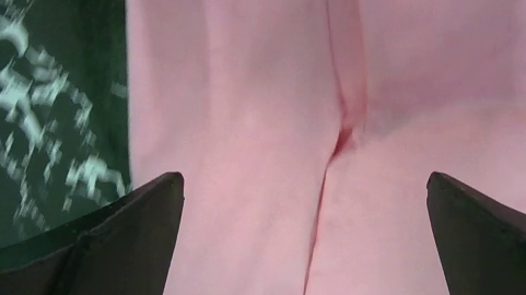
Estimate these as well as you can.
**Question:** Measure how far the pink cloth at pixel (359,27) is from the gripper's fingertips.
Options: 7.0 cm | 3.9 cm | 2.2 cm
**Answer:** 7.0 cm

